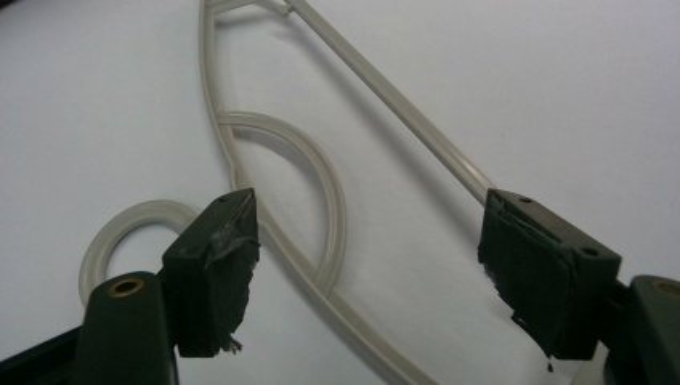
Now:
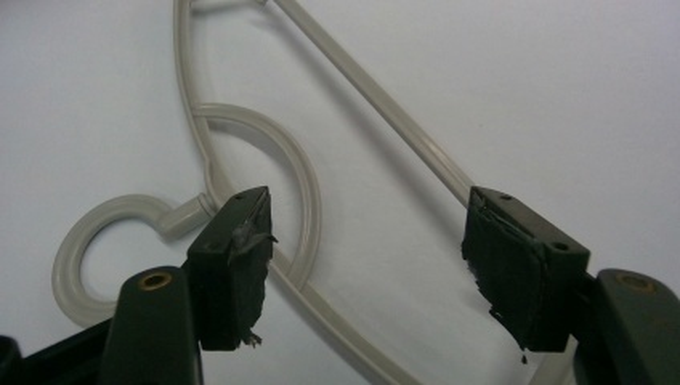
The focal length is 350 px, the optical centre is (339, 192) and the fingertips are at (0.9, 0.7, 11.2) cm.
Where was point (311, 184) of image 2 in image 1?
[336, 192]
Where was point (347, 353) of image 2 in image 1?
[374, 362]
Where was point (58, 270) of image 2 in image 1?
[85, 273]
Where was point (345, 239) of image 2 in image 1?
[370, 247]
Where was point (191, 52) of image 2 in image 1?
[215, 61]
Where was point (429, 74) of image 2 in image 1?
[449, 84]
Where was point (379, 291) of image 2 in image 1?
[405, 299]
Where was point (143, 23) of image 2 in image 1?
[168, 34]
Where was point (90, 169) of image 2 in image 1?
[116, 175]
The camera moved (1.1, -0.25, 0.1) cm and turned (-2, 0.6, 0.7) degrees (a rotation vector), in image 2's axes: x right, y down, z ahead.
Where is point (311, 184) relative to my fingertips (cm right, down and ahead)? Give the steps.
In image 1: (336, 192)
Lens distortion: small
Corrected for the turn = (336, 192) rotated by (2, -0.6, -0.7) degrees = (332, 180)
Shift in x = 332 - 311 = 21 px
Pixels from centre = 332 - 339 = -7 px
Depth = (focal length × move right - pixels from centre × move ahead) / shift = (350 × 1.1 - (-7) × 0.1) / 21 = (385 - (-0.7)) / 21 = 385.7 / 21 = 18.4 cm
Right of the camera = (x - centre x) × depth / focal length = (311 - 339) × 18.4 / 350 = -1.5 cm
Down from the camera = (y - centre y) × depth / focal length = (184 - 192) × 18.4 / 350 = -0.4 cm
Offset = (right, down, depth) - fingertips = (-1.5, -0.4, 18.4) - (0.9, 0.7, 11.2) = (-2.4, -1.1, 7.2) cm
Between the fingers? no
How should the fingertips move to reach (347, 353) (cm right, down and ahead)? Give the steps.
In image 1: (374, 362)
Lens distortion: small
Corrected for the turn = (374, 362) rotated by (2, -0.6, -0.7) degrees = (372, 347)
Shift in x = 372 - 347 = 25 px
Pixels from centre = 372 - 339 = 33 px
Depth = (focal length × move right - pixels from centre × move ahead) / shift = (350 × 1.1 - 33 × 0.1) / 25 = (385 - 3.3) / 25 = 381.7 / 25 = 15.3 cm
Right of the camera = (x - centre x) × depth / focal length = (347 - 339) × 15.3 / 350 = 0.3 cm
Down from the camera = (y - centre y) × depth / focal length = (353 - 192) × 15.3 / 350 = 7.0 cm
Offset = (right, down, depth) - fingertips = (0.3, 7.0, 15.3) - (0.9, 0.7, 11.2) = (-0.6, 6.3, 4.1) cm
Between the fingers? no
